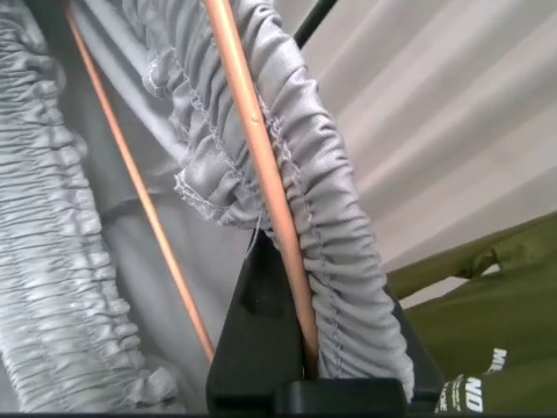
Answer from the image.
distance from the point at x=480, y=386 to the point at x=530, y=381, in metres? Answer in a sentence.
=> Between the point at x=480, y=386 and the point at x=530, y=381, the distance is 0.055 metres.
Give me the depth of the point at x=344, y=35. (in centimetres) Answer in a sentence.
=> The point at x=344, y=35 appears at a camera distance of 126.1 centimetres.
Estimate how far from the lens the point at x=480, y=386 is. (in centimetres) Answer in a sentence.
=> Looking through the camera, the point at x=480, y=386 is about 41.6 centimetres away.
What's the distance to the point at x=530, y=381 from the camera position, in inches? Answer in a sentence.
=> The estimated depth of the point at x=530, y=381 from the camera is 14.8 inches.
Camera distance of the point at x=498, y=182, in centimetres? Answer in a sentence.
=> Looking through the camera, the point at x=498, y=182 is about 101.0 centimetres away.
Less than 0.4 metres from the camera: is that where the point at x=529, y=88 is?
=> nope
